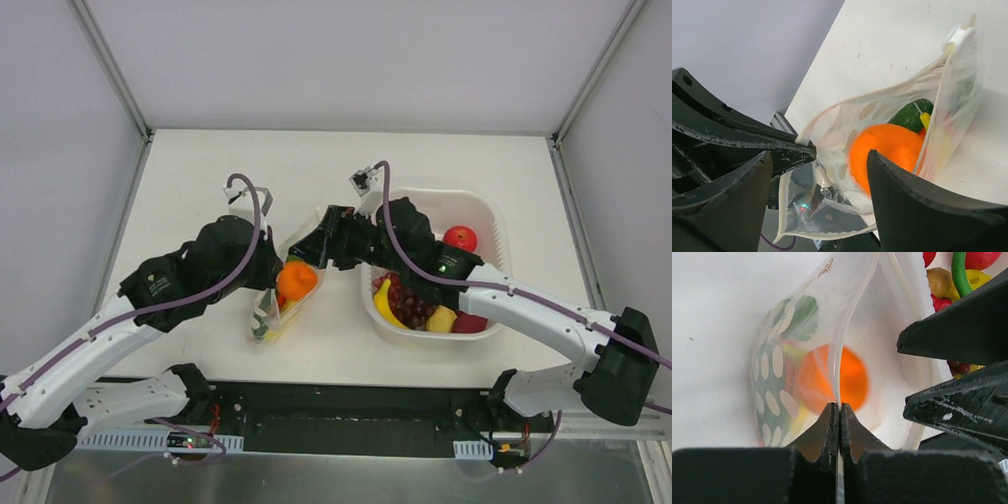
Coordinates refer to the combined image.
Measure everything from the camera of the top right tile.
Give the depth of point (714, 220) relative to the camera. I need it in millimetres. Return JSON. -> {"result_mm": 65}
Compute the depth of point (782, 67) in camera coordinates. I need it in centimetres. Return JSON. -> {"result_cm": 65.1}
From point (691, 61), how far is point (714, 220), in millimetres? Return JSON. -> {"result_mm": 581}
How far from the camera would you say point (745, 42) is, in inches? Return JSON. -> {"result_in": 22.2}
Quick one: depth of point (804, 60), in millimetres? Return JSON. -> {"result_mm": 677}
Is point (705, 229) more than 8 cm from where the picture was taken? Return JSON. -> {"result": false}
